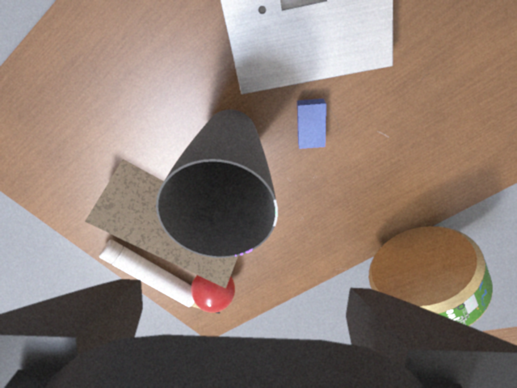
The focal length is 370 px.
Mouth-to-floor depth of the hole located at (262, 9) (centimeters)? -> 0.7 cm
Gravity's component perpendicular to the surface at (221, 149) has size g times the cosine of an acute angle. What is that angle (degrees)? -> 85°
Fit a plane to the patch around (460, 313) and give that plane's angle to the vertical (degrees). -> 77°
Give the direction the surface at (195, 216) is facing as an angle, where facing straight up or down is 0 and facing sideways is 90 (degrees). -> 84°
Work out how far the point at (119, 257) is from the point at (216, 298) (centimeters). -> 9.1 cm
